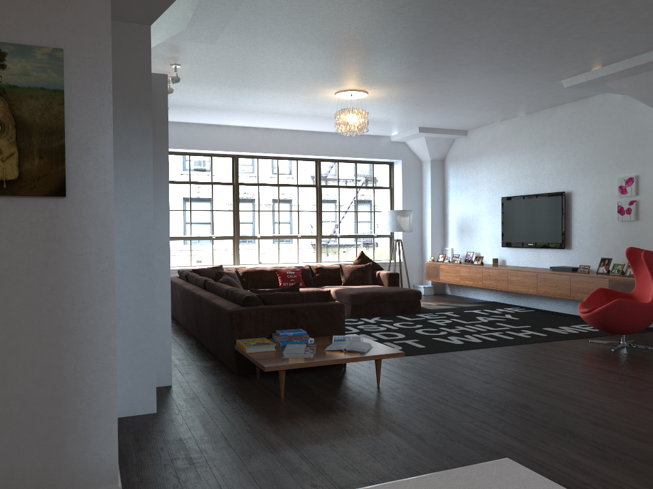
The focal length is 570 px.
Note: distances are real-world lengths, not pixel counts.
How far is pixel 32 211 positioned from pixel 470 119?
788 centimetres

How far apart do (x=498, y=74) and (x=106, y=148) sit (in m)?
5.29

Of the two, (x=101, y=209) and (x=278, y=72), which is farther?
(x=278, y=72)

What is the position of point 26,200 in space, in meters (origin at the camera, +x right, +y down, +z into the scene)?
(-1.21, -0.18, 2.28)

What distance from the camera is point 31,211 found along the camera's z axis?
7.51 feet

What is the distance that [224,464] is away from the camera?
2.89 meters

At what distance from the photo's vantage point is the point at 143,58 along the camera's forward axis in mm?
3668

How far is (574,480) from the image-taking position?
8.75 feet

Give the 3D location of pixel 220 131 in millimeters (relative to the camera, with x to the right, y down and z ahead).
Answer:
(-1764, -1880, 9395)

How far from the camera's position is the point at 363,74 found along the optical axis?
21.2 feet

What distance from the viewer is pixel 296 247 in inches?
408

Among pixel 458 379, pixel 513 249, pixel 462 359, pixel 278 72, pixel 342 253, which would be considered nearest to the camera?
pixel 458 379

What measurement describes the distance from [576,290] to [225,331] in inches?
190

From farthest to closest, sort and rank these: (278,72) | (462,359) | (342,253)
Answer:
(342,253) → (278,72) → (462,359)

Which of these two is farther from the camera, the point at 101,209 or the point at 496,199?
the point at 496,199

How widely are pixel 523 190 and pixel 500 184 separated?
0.56 meters

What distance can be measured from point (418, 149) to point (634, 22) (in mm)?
5797

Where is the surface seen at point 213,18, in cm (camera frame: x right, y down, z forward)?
(-90, -181, 452)

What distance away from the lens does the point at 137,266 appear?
3.67 meters

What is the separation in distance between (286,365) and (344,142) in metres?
6.95

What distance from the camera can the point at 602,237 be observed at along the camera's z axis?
7.50m

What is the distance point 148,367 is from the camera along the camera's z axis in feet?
12.2
